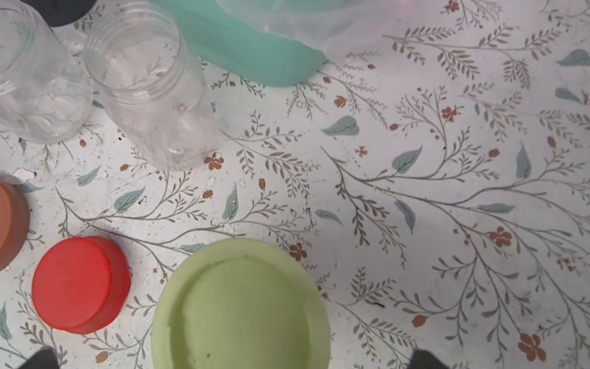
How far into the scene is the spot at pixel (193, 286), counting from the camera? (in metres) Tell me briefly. 0.162 metres from the camera.
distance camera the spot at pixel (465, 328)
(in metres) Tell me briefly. Around 0.303 metres.
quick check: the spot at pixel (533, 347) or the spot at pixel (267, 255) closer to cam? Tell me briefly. The spot at pixel (267, 255) is closest.
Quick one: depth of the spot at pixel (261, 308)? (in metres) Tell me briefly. Depth: 0.168 metres.
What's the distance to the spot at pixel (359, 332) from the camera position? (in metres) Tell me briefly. Roughly 0.294 metres from the viewpoint.
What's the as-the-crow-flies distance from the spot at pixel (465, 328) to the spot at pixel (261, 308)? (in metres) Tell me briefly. Around 0.203 metres.
